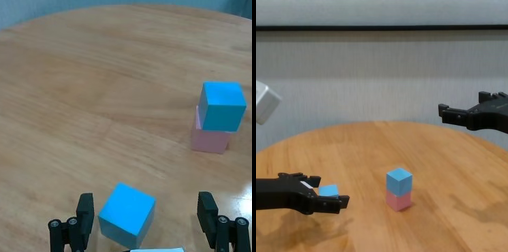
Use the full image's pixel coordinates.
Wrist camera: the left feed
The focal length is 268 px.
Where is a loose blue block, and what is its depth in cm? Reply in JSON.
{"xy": [127, 215], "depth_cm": 17.7}
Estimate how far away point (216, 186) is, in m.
0.225
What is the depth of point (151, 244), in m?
0.193
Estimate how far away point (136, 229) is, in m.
0.170
